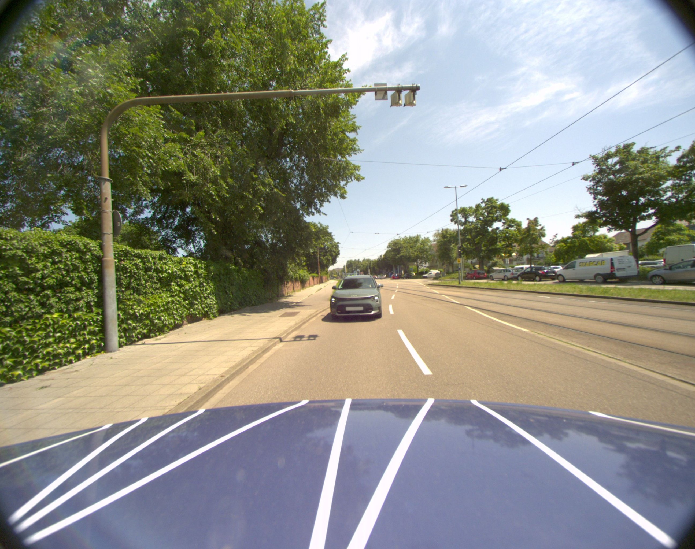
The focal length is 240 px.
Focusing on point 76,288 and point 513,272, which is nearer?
point 76,288

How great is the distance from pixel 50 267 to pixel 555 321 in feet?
39.0

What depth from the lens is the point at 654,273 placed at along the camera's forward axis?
14972 millimetres

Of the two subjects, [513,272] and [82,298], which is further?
[513,272]

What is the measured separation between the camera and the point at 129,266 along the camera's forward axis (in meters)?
5.87

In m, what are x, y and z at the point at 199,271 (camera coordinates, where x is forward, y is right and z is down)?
(8.66, -5.30, -0.19)

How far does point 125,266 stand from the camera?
5765mm

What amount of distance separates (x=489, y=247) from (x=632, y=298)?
30341 mm

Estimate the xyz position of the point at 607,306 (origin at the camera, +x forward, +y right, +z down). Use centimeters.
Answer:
(904, 958, 109)

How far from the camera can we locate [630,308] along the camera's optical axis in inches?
334

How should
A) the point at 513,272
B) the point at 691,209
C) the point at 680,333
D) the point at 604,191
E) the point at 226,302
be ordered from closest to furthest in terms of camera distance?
the point at 680,333 → the point at 226,302 → the point at 691,209 → the point at 604,191 → the point at 513,272

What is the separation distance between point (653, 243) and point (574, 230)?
1261cm

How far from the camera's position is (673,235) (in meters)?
33.8

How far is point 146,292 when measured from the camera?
6400 millimetres

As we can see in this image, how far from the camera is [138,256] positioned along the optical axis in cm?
616

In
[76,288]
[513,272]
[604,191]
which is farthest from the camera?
[513,272]

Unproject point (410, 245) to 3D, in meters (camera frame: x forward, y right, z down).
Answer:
(66.89, 16.93, -8.80)

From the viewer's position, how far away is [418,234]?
222 feet

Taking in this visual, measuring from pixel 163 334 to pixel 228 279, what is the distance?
457 centimetres

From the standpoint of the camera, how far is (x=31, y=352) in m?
3.95

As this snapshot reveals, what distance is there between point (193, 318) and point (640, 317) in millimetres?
13895

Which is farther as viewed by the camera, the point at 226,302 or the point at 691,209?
the point at 691,209

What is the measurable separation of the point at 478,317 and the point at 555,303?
4664 millimetres
